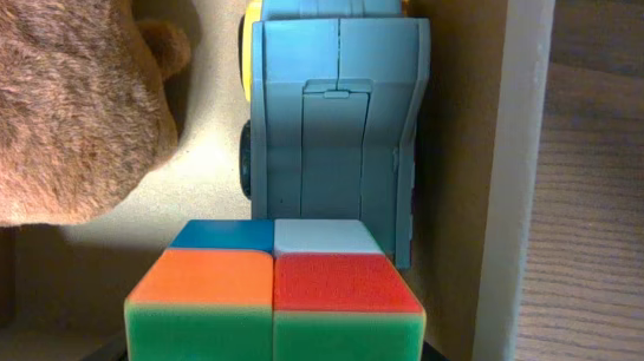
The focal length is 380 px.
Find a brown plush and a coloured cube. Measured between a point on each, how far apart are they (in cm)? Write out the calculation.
Brown plush: pixel (33, 124), depth ~ 9.9 cm
Coloured cube: pixel (199, 301), depth ~ 6.4 cm
Gap in the image plane ~ 6.2 cm
Depth gap = 9.9 - 6.4 = 3.5 cm
Distance = sqrt(gap in the image plane**2 + depth gap**2) = sqrt(6.2**2 + 3.5**2) = 7.1 cm
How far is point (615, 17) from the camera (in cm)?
16.2
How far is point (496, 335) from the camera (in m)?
0.079
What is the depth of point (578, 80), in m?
0.166
